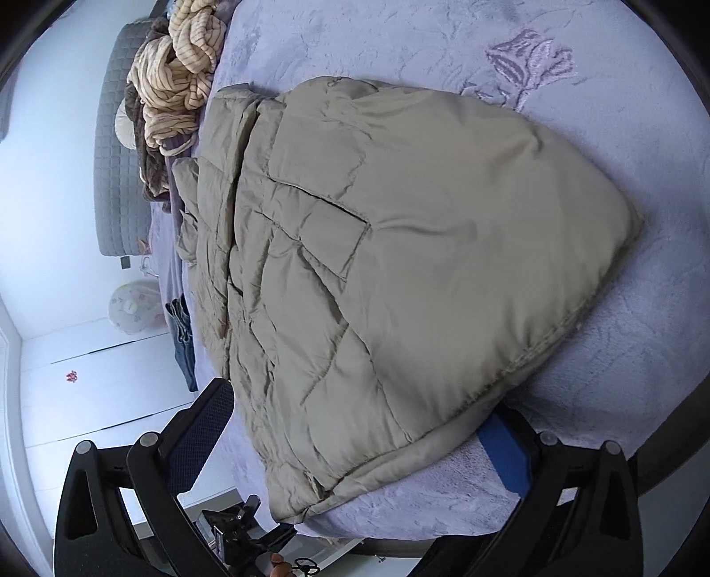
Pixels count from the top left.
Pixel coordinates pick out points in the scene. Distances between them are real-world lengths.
Between the spot at pixel x=349, y=156 and the spot at pixel x=178, y=422, the distance is 143 mm.
The distance between the lens and the spot at pixel x=274, y=171 is 204 mm.
The depth of the spot at pixel x=178, y=422 is 75 mm.
Taking depth into account, the spot at pixel x=274, y=171 and the spot at pixel x=494, y=103 are 174 mm apart.
